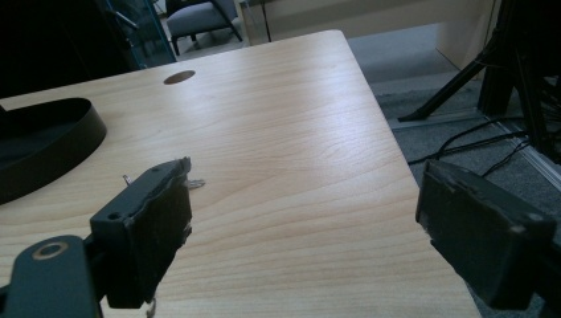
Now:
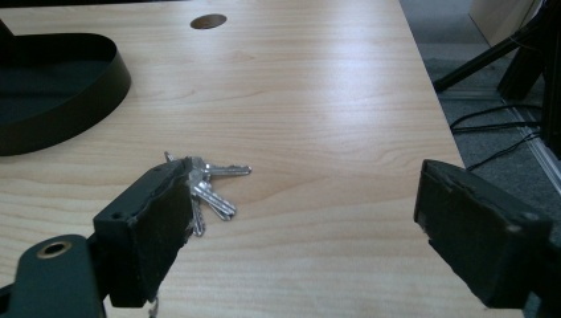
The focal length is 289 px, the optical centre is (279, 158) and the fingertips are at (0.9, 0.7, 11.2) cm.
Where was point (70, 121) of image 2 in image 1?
[45, 168]
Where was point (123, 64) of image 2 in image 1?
[98, 116]
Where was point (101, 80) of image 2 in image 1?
[77, 127]
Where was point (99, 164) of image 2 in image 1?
[69, 201]
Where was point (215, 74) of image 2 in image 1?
[181, 115]
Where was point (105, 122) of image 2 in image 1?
[79, 167]
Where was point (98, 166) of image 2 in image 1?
[68, 202]
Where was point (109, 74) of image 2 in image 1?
[84, 123]
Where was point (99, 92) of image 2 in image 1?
[76, 138]
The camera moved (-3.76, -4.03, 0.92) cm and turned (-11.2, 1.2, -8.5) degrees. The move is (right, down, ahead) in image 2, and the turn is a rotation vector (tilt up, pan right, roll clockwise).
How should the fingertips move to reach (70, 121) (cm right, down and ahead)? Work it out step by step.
In image 1: (45, 168)
Lens distortion: small
With the camera's turn undone = (45, 168) rotated by (11.2, -1.2, 8.5) degrees = (34, 74)
Disparity in y = 74 - 121 = -47 px
Pixels from centre = 74 - 158 = -84 px
Depth = (focal length × move down - pixels from centre × move ahead) / disparity = (289 × (-4.03) - (-84) × 0.92) / (-47) = (-1164.67 - (-77.28)) / (-47) = -1087.39 / (-47) = 23.1 cm
Right of the camera ≈ -17.0 cm
Down from the camera ≈ -3.0 cm
Offset = (right, down, depth) - fingertips = (-17.0, -3.0, 23.1) - (0.9, 0.7, 11.2) = (-17.9, -3.7, 11.9) cm
Is that point where the fingertips would close? no
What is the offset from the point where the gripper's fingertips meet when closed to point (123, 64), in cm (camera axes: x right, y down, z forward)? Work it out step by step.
In image 1: (98, 116)
Lens distortion: small
With the camera's turn undone = (98, 116) rotated by (11.2, -1.2, 8.5) degrees = (91, 26)
Disparity in y = 26 - 64 = -38 px
Pixels from centre = 26 - 158 = -132 px
Depth = (focal length × move down - pixels from centre × move ahead) / disparity = (289 × (-4.03) - (-132) × 0.92) / (-38) = (-1164.67 - (-121.44)) / (-38) = -1043.23 / (-38) = 27.5 cm
Right of the camera ≈ -15.1 cm
Down from the camera ≈ -9.0 cm
Offset = (right, down, depth) - fingertips = (-15.1, -9.0, 27.5) - (0.9, 0.7, 11.2) = (-16.0, -9.7, 16.3) cm
Is that point where the fingertips would close? no
